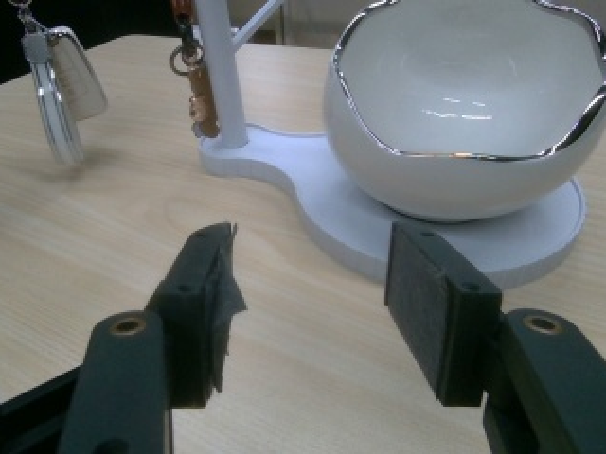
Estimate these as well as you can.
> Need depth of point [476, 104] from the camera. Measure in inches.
Around 9.8 inches
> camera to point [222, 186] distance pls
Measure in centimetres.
Around 28.7 centimetres
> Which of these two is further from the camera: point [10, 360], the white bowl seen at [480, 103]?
The white bowl seen at [480, 103]
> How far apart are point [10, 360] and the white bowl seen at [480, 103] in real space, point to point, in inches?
Around 11.3 inches
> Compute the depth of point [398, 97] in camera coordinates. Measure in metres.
Around 0.244 metres
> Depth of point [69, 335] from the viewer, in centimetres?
Around 19.6 centimetres
